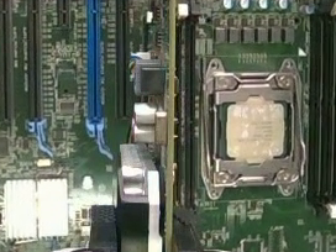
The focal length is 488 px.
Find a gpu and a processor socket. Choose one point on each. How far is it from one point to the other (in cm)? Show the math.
Gpu: at (141, 247), depth ~ 12.3 cm
Processor socket: at (255, 132), depth ~ 35.1 cm
Gap in the image plane ~ 9.3 cm
Depth gap = 35.1 - 12.3 = 22.8 cm
Total distance = sqrt(gap in the image plane**2 + depth gap**2) = sqrt(9.3**2 + 22.8**2) = 24.6 cm
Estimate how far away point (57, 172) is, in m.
0.344
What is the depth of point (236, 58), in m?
0.352
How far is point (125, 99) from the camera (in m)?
0.345
